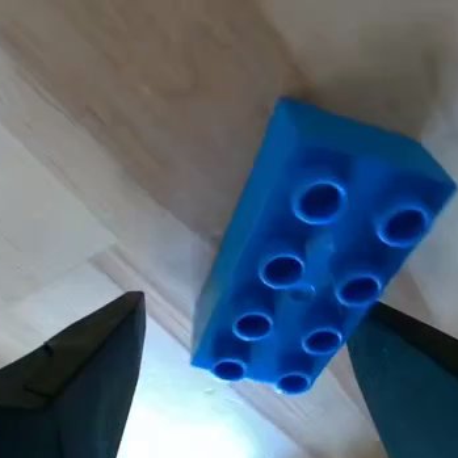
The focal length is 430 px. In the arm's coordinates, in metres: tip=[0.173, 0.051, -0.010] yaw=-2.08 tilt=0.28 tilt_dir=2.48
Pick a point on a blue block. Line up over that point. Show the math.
Blue block: at (318, 284)
Going straight down, the gripper lands at: (253, 314)
Error right in the picture ≈ 0.012 m
Error up in the picture ≈ 0.022 m
Picture right, in the arm's axes = (cos(yaw), sin(yaw)) = (cos(-2.08), sin(-2.08)) = (-0.487, -0.873)
Picture up, in the arm's axes = (-sin(yaw), cos(yaw)) = (0.873, -0.487)
Move = error right · picture right + error up · picture up = 0.012 · (-0.487, -0.873) + 0.022 · (0.873, -0.487) = (0.013, -0.021) m
Goal = tip + move = (0.173, 0.051) + (0.013, -0.021) = (0.186, 0.030) m
Length of the move = √(0.013² + (-0.021)²) = 0.025 m
Lined up already (within 0.02 m)? 0.025 ≥ 0.02, so no
